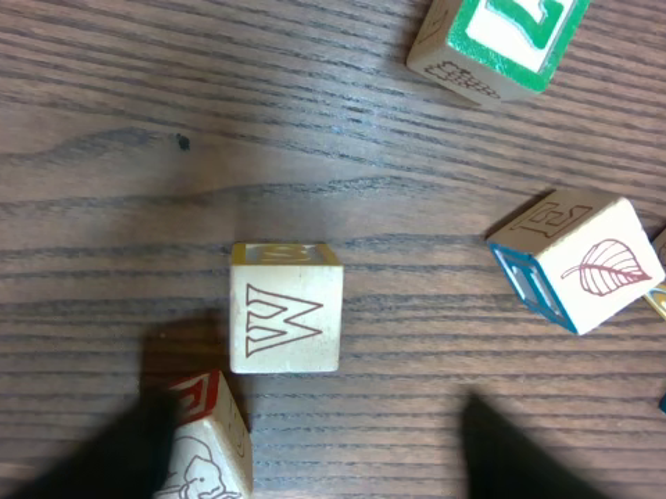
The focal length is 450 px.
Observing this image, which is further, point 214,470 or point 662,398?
point 662,398

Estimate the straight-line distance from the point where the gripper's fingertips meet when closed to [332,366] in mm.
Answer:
30

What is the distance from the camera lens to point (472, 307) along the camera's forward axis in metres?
0.162

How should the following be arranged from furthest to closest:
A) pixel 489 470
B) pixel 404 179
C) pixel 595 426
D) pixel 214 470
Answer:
pixel 595 426
pixel 404 179
pixel 214 470
pixel 489 470

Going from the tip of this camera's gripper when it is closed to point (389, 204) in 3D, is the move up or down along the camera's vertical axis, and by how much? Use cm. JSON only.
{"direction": "up", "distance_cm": 4.9}

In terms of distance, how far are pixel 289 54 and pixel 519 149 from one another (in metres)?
0.081

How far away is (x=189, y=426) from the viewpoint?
12.1 cm

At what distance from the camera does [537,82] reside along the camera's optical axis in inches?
4.62

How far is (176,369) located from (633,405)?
0.174 metres

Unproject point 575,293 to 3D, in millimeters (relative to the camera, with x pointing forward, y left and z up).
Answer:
(132, -68, -12)

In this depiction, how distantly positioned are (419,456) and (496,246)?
8.4 cm

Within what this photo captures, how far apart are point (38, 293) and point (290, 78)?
10.3 centimetres

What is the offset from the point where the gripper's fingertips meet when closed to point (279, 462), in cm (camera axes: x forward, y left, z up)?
(6.7, 1.2, -4.3)

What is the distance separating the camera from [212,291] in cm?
14.5

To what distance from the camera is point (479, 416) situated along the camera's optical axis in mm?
79

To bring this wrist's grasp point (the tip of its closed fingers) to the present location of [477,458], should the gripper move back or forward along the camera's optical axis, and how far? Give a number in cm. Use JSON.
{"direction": "back", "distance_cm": 2.0}

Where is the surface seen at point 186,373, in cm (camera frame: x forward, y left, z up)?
(14.8, 4.9, -4.2)

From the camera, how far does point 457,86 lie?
0.138 meters

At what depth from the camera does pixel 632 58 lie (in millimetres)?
154

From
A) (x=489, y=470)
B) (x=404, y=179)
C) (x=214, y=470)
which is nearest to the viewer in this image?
(x=489, y=470)

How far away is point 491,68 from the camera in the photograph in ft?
0.377

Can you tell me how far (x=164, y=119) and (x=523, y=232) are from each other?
0.116m

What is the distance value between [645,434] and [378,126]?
16.4 cm

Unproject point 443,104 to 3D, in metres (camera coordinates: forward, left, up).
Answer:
(0.145, -0.035, 0.046)

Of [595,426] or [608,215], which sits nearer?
[608,215]

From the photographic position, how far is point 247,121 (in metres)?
0.136
